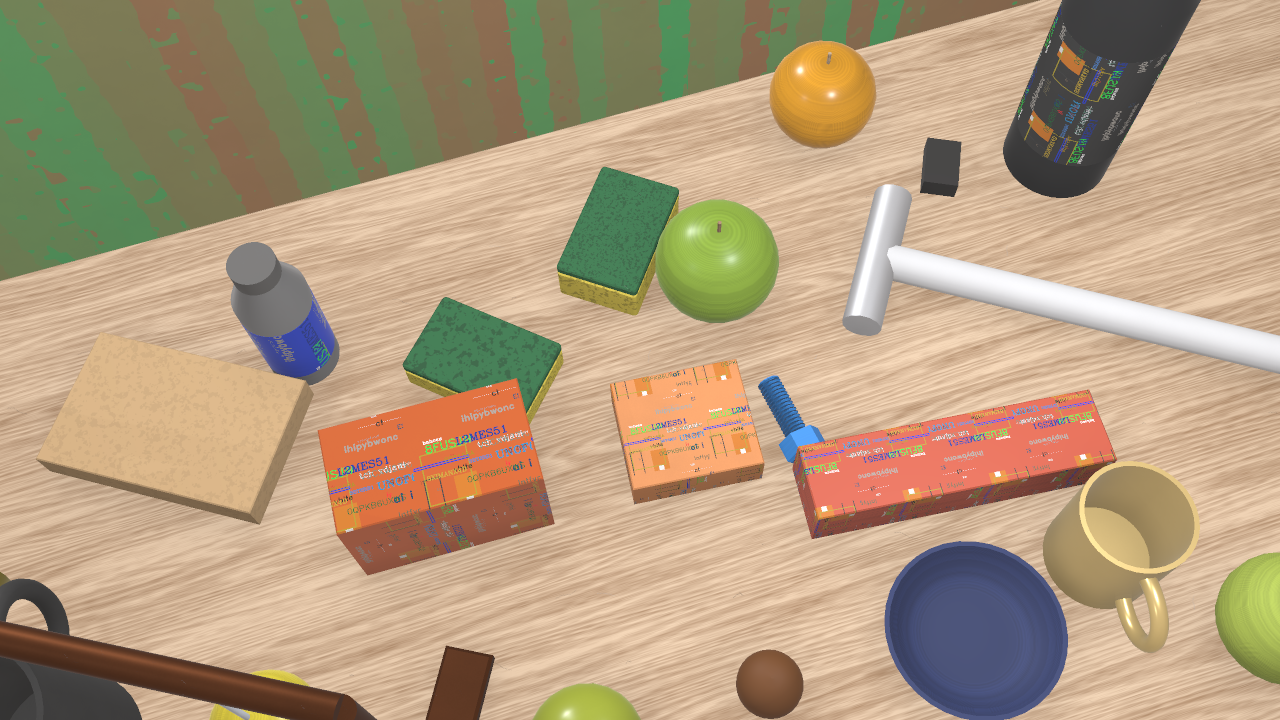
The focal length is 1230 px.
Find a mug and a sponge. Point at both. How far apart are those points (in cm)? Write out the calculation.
Mug: at (1132, 533), depth ≈ 78.3 cm
Sponge: at (617, 240), depth ≈ 84.9 cm
Gap across the image ≈ 38.1 cm
Depth gap = 84.9 - 78.3 = 6.6 cm
Total distance = √(gap across the image² + depth gap²) = √(38.1² + 6.6²) = 38.7 cm
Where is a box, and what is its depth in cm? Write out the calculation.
Location: (435, 477)
Edges: (331, 505), (535, 452)
Apparent size = √((535 - 331)² + (505 - 452)²) = 211 px
Physical size ≈ 12.2 cm
Distance from the camera = focal length × physical size / apparent size = 1230 × 12.2 / 211 = 71.1 cm
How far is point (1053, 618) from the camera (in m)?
0.746
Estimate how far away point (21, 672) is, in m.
0.617
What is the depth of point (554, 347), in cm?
82.4
